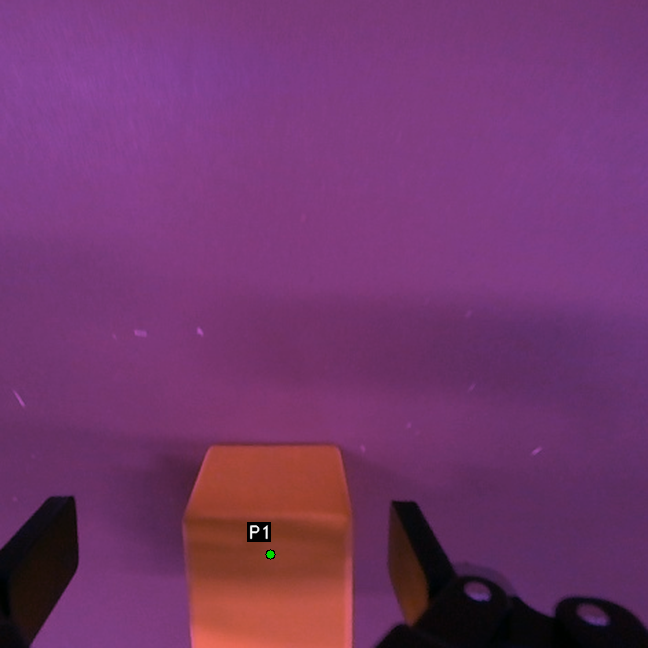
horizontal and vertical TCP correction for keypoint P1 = 0.010 m right, then 0.006 m down
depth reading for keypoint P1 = 0.152 m
